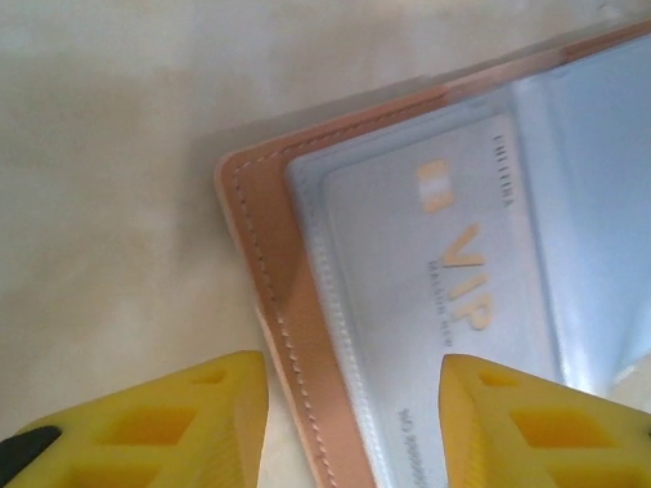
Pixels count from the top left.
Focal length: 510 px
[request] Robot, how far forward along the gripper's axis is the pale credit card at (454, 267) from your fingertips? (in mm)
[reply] 31
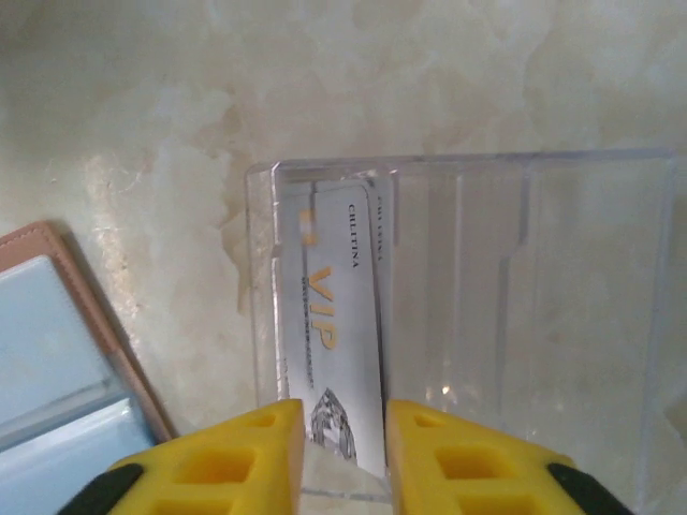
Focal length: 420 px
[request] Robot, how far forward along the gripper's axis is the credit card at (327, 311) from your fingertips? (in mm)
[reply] 45
